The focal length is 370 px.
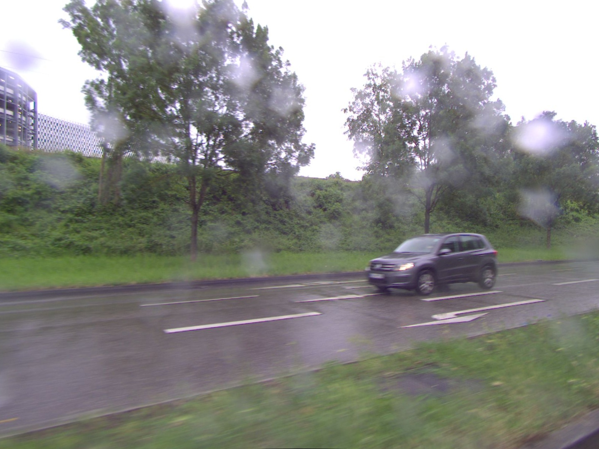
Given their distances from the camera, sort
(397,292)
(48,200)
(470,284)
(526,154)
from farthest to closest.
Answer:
1. (526,154)
2. (48,200)
3. (470,284)
4. (397,292)

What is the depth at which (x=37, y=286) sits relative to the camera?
1012cm

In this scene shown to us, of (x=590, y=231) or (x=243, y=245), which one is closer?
(x=243, y=245)

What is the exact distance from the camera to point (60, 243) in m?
16.3

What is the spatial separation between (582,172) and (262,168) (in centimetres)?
2589

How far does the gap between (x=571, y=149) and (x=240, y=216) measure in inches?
1029

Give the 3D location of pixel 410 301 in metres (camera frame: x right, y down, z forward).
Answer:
(2.94, 1.95, 9.71)

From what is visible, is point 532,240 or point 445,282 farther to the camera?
point 532,240

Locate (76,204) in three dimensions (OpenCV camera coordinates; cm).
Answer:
(-1187, -103, 1979)

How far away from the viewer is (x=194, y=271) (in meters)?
12.7

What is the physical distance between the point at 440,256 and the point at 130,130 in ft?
37.3

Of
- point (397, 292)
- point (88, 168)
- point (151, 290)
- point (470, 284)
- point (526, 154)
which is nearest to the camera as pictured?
point (397, 292)

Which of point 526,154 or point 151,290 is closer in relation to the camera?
point 151,290

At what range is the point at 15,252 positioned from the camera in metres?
15.1

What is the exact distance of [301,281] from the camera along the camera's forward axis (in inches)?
571

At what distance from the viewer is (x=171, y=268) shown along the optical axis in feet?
42.6

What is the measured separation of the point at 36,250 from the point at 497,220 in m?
37.5

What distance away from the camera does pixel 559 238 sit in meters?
36.3

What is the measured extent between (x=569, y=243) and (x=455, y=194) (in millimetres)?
18904

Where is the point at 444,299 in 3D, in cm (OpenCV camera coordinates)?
(390, 193, 981)

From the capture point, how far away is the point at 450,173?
20.3m

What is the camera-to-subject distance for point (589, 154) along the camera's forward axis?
91.0ft

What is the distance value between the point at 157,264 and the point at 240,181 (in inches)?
178
